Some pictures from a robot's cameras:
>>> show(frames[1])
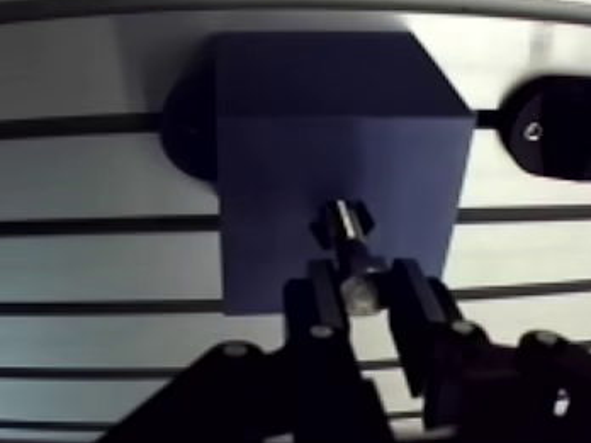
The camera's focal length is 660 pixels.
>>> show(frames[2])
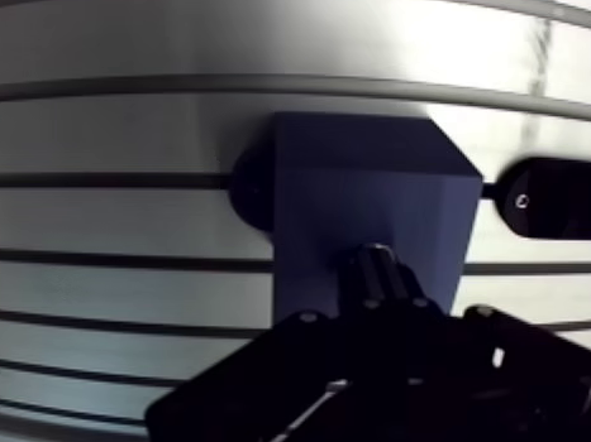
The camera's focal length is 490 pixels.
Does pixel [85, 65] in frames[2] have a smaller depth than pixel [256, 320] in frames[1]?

yes

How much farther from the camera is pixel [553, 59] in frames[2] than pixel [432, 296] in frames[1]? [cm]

5.1 cm

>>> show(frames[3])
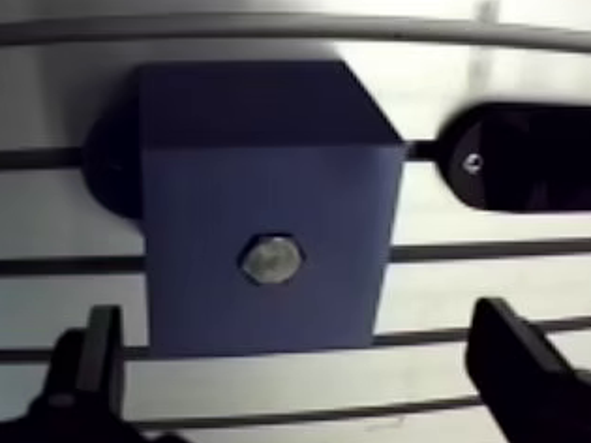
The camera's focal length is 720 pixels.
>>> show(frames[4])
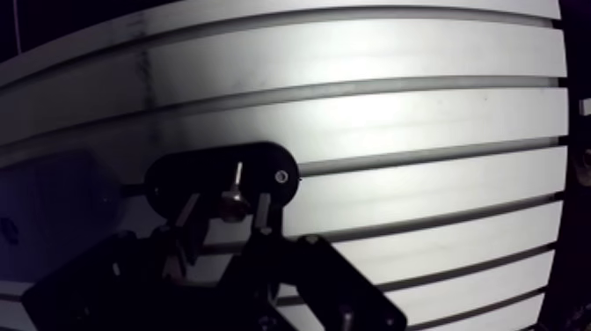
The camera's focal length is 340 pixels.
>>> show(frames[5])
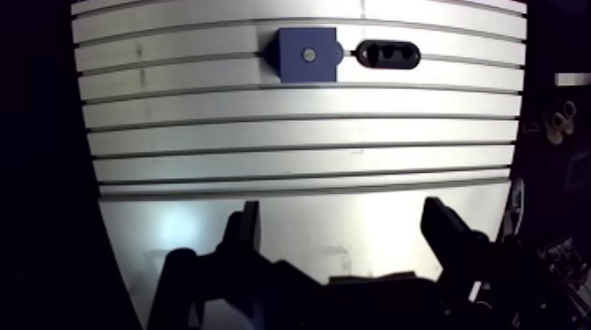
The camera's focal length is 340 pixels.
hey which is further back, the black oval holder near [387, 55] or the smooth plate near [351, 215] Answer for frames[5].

the smooth plate

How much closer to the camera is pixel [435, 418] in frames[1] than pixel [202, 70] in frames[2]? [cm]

7.4 cm

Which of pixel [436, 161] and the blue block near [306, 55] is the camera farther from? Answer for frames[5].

pixel [436, 161]

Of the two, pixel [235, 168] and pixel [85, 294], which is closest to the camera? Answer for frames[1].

pixel [235, 168]

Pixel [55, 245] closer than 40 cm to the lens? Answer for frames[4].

yes

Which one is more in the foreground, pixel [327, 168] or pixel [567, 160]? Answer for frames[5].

pixel [327, 168]

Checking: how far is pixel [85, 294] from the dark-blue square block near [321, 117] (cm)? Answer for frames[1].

approx. 17.3 cm

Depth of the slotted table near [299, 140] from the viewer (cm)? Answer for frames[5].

approx. 53.4 cm

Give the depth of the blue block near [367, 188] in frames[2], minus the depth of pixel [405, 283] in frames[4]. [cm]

-8.3 cm

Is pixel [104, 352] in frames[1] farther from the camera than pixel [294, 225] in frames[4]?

yes

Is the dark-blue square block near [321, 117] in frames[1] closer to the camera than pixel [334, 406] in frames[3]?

yes

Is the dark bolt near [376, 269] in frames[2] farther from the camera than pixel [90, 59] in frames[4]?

no

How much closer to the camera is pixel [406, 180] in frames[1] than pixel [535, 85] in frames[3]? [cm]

8.7 cm

